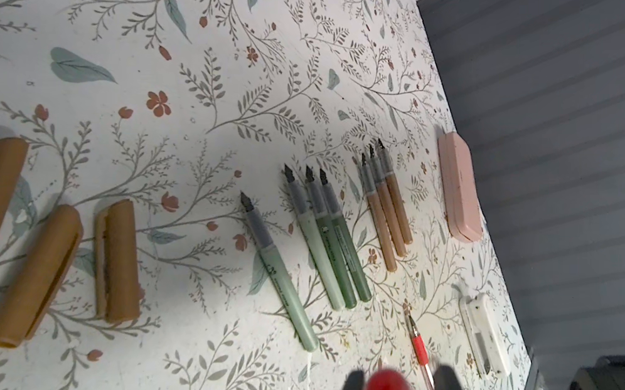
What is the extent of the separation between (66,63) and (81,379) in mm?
148

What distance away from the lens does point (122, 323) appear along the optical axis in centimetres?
24.3

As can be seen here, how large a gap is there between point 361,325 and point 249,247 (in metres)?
0.139

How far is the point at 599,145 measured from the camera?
662 millimetres

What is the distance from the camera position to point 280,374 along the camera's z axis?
1.017 ft

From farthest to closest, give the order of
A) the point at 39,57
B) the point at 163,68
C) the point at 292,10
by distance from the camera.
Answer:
the point at 292,10 → the point at 163,68 → the point at 39,57

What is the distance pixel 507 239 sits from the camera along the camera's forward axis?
0.783 meters

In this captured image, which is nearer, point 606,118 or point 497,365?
point 497,365

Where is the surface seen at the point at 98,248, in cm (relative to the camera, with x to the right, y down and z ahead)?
(-10.2, 2.3, 23.8)

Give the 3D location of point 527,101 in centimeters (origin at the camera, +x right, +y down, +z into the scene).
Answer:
(40.4, -16.3, 72.2)

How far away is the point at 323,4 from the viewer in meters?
0.480

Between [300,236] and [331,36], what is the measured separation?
233 mm

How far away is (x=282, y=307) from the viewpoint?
0.326 m

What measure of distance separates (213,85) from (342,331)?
21.3 centimetres

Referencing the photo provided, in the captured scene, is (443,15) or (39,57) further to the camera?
(443,15)

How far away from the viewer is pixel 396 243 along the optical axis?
1.529 ft

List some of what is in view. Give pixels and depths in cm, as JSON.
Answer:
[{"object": "pink case", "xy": [459, 190], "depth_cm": 60.7}]

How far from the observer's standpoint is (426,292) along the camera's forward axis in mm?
501
